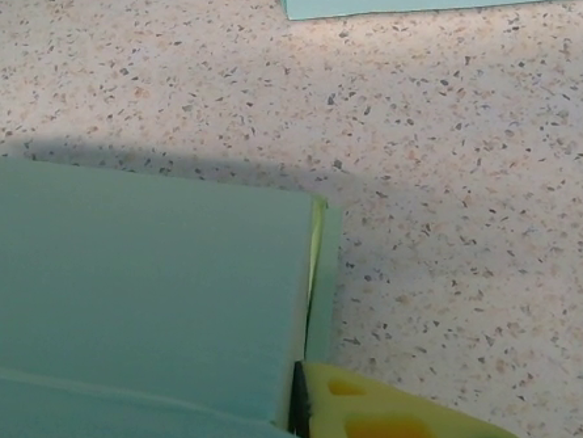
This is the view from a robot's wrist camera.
(1) Depth check: is the point at (87, 161) in front of the point at (334, 247) from the camera's point of view? (Y/N)
Solution: N.
(2) Let me check the distance from the point at (241, 144) to the point at (334, 247).
Solution: Approx. 6.3 centimetres.
(3) Next, the distance between the point at (537, 405) and the point at (473, 202).
Solution: Approx. 7.1 centimetres.
